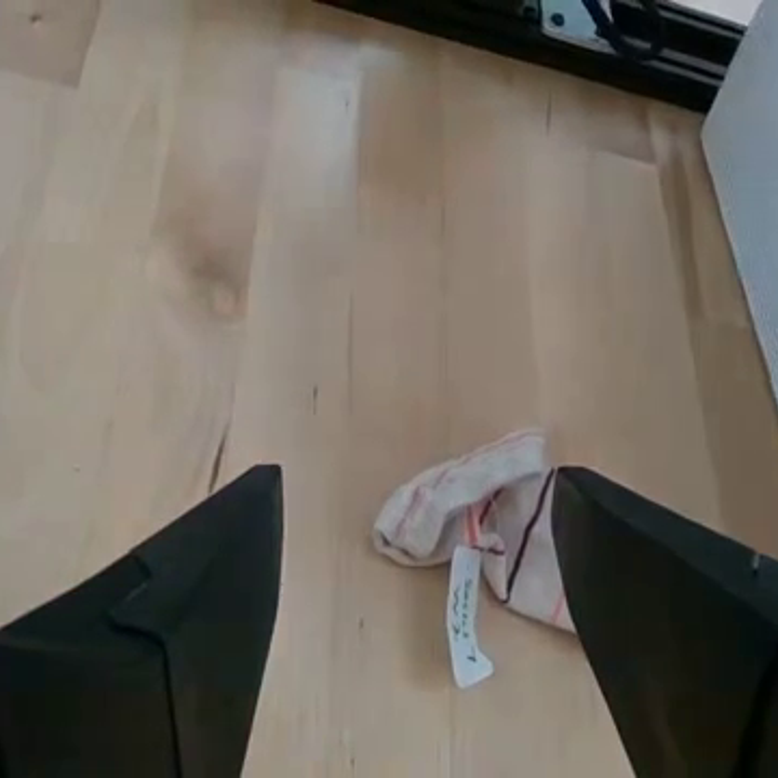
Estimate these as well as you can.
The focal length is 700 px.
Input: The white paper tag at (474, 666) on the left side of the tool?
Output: Nope.
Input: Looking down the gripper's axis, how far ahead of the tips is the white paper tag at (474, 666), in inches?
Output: 4.9
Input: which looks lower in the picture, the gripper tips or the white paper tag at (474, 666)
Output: The white paper tag at (474, 666).
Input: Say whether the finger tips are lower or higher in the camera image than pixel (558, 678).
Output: Higher.
